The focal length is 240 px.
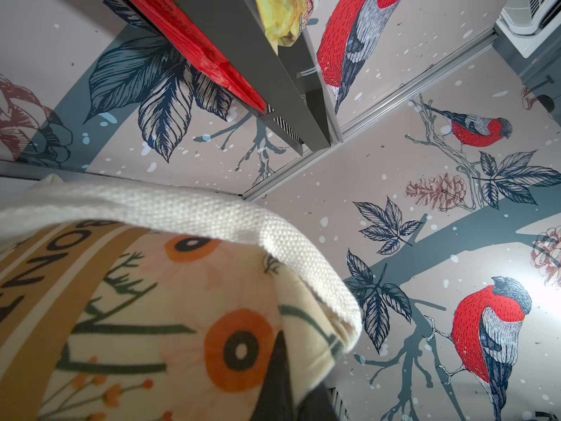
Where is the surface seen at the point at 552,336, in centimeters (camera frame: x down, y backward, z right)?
(32.8, -62.9, 76.0)

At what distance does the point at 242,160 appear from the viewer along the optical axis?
2.406 ft

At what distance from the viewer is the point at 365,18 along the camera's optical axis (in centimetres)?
44.9

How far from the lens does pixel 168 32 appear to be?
15.0cm

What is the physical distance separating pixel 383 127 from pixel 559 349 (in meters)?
0.776

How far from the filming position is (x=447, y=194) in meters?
0.725

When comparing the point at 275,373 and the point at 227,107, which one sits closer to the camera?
the point at 275,373

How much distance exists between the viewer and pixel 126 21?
0.286 metres

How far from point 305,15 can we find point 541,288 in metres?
0.909

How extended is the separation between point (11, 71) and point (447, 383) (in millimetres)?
1152

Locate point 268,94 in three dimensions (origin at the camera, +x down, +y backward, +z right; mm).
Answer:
(-111, -239, -11)

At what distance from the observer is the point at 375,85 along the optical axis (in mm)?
679

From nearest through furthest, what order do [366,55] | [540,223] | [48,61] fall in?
[48,61], [366,55], [540,223]

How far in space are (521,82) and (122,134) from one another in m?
1.044

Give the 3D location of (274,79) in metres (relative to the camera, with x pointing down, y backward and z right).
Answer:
(-0.114, -0.218, -0.005)

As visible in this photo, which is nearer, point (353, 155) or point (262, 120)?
point (262, 120)

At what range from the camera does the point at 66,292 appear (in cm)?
9.9

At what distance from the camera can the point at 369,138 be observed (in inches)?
32.50

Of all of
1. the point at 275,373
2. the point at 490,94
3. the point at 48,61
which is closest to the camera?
the point at 275,373

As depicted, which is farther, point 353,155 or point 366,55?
point 353,155

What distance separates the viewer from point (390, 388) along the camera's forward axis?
2.609 feet

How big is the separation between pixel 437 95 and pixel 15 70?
96.5 cm

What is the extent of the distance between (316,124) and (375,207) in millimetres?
563
